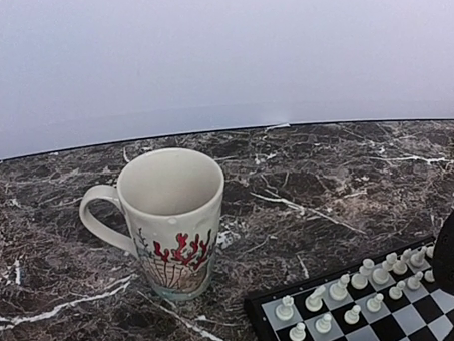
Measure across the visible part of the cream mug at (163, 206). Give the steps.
Actual size ≈ 11.5 cm
Opposite edges: (123, 169), (214, 253)
Size in pixels = √((214 − 123)² + (253 − 169)²) = 124 px
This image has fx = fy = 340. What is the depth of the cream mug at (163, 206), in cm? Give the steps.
Distance = focal length × actual size / size in pixels = 340 × 11.5 / 124 = 31.5 cm
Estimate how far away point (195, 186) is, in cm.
32.9
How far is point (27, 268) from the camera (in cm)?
34.3
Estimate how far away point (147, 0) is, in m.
0.437
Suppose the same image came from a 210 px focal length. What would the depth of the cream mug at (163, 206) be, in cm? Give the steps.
Distance = focal length × actual size / size in pixels = 210 × 11.5 / 124 = 19.5 cm
